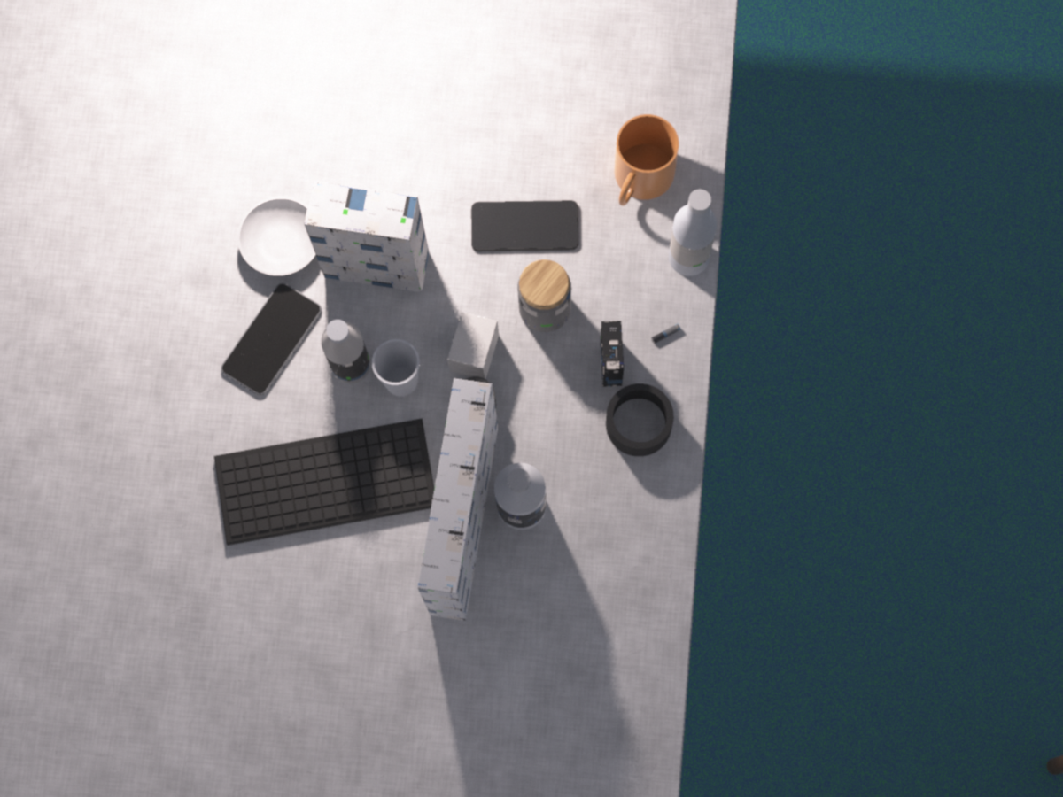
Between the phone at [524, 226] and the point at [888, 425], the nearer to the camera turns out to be the phone at [524, 226].
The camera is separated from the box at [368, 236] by 2.55 metres.
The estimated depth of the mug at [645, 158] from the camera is 2.80 metres.
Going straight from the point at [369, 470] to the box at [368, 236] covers 0.34 metres.
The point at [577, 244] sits 2.76 metres from the camera.
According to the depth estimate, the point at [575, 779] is 2.57 metres from the camera.
